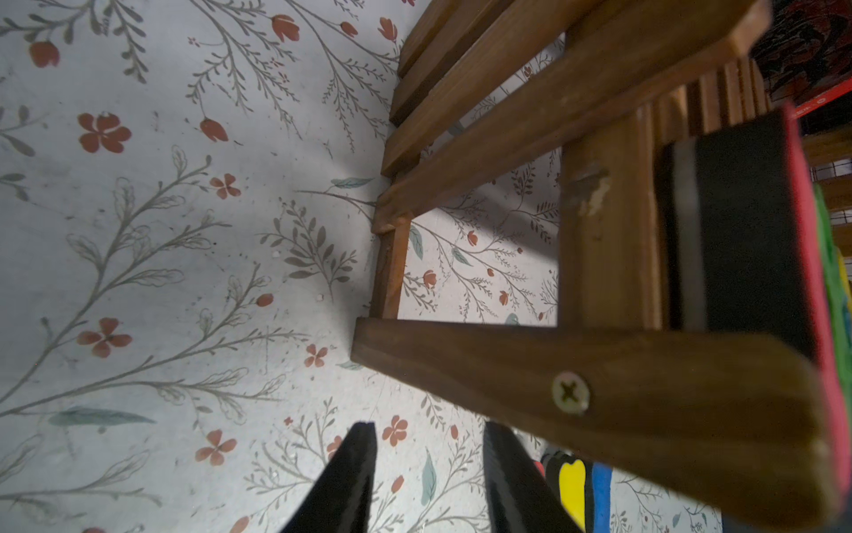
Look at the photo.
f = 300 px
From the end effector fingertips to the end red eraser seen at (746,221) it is 9.2 centimetres.
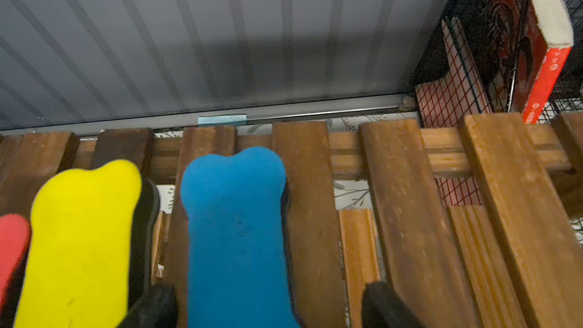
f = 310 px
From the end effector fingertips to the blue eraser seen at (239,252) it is 1.5 centimetres.
